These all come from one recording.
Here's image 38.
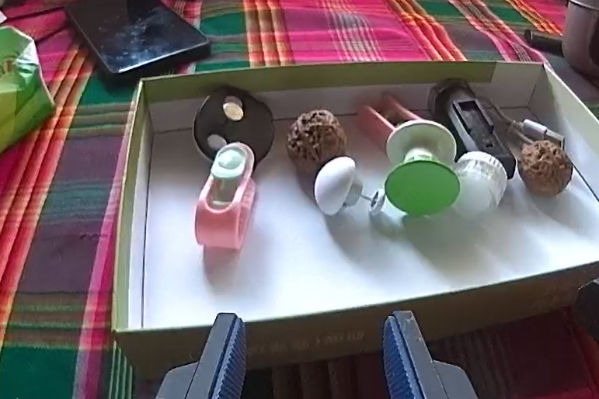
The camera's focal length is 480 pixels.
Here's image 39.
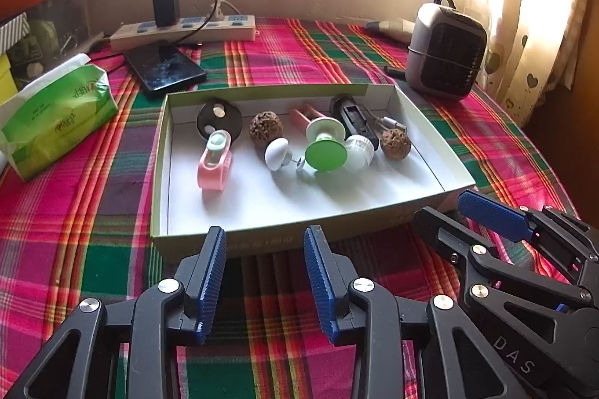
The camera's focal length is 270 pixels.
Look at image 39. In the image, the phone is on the left.
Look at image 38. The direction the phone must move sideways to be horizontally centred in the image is right.
